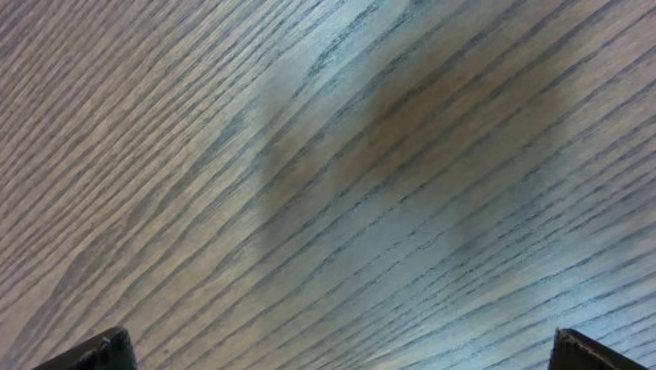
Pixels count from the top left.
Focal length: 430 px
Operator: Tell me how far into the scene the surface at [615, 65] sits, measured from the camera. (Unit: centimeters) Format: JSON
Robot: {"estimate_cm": 14.2}
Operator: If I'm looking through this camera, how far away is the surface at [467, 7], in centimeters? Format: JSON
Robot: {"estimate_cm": 14.5}
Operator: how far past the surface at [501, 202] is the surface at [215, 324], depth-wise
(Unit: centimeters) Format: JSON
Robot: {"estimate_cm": 4.1}
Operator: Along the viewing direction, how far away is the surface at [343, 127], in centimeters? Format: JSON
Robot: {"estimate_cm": 16.5}
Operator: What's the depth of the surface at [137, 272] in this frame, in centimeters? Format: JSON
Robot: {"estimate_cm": 20.2}
